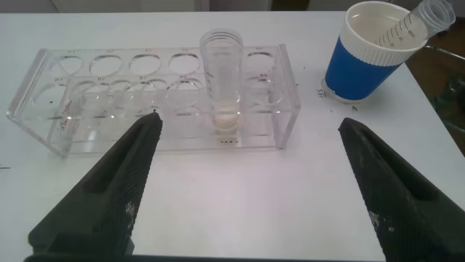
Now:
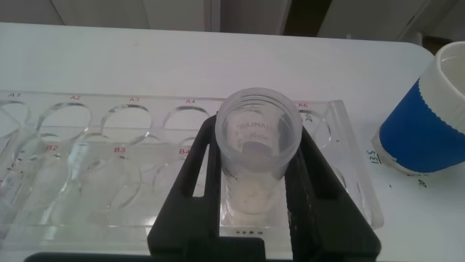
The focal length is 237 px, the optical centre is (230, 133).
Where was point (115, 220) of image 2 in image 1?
hidden
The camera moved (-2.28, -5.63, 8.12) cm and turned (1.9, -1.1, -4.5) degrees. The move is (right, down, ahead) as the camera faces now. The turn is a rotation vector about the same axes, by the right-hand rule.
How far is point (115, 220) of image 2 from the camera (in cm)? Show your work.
Same point in image 1: hidden, so can't triangulate
Estimated depth ≈ 16.8 cm
